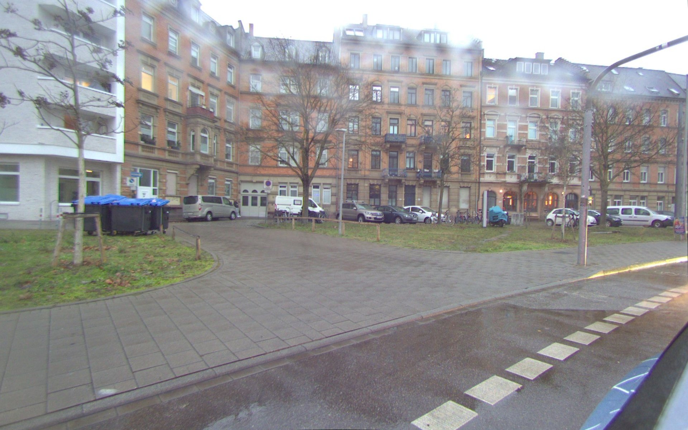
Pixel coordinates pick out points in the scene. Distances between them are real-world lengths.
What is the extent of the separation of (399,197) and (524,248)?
86.6 feet

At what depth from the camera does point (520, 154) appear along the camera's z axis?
132ft

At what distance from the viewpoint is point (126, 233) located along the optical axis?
1536 cm

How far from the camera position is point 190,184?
31.0 metres

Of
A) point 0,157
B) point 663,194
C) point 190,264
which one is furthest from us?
point 663,194

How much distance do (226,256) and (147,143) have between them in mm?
20983

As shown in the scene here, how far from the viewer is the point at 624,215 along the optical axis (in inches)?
1170

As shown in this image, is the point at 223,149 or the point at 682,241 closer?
the point at 682,241

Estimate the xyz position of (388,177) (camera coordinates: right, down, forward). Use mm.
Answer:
(5239, -3418, 37673)

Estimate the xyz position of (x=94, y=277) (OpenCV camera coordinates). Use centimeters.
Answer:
(-439, 115, 638)

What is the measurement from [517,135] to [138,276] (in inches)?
1669

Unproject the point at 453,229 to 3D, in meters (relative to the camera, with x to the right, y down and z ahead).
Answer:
(6.80, 1.06, 21.12)

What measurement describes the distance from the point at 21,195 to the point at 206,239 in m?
16.2

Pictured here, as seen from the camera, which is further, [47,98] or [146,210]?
[146,210]

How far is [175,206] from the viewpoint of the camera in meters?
28.9

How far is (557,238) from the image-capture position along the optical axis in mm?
16571

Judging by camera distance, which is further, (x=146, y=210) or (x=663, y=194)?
(x=663, y=194)

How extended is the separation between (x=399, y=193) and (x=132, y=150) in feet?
83.0

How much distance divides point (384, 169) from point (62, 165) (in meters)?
27.5

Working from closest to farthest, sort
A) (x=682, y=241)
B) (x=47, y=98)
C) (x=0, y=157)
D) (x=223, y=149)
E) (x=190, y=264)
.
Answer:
(x=47, y=98), (x=190, y=264), (x=682, y=241), (x=0, y=157), (x=223, y=149)

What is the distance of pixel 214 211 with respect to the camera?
27.8m

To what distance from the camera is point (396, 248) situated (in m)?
11.4

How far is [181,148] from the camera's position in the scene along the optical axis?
2964 centimetres
